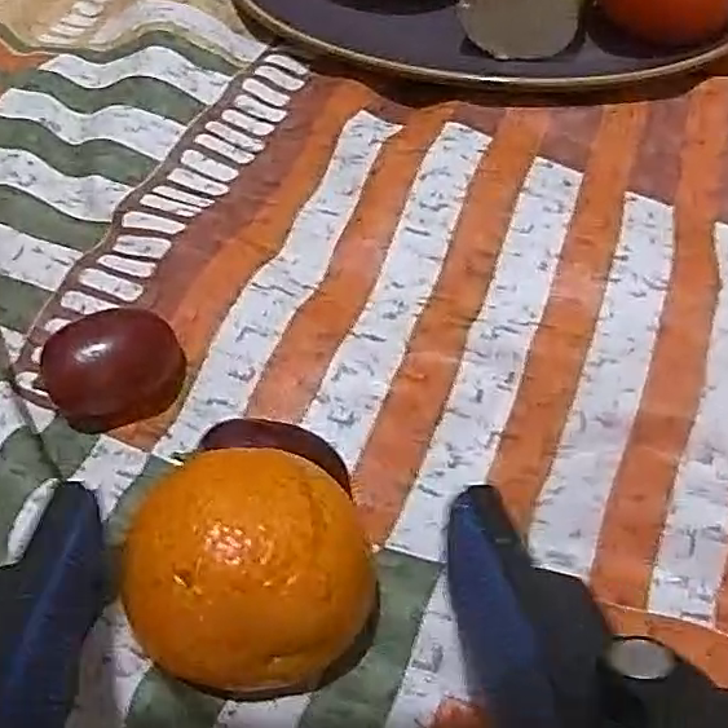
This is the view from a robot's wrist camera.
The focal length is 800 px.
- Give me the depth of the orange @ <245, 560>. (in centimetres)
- 10.3 centimetres, roughly.
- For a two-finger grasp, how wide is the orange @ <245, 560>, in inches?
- roughly 1.4 inches
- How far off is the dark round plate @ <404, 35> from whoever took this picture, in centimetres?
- About 22.9 centimetres from the camera.
